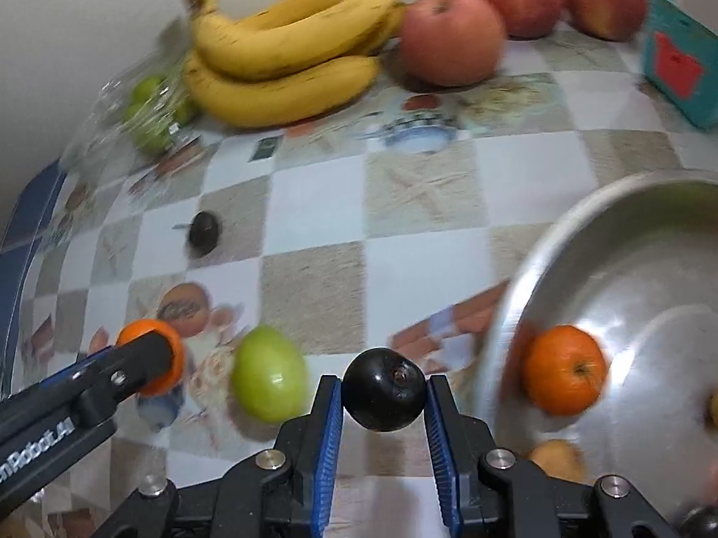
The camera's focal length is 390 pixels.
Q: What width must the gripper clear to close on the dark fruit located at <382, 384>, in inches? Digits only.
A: 1.0
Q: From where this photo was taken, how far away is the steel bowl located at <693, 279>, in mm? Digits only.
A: 147
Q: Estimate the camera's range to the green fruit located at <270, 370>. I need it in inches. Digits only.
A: 6.5
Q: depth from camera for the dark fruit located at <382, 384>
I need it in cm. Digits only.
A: 11.0
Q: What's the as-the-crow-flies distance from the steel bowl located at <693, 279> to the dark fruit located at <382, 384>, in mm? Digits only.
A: 166
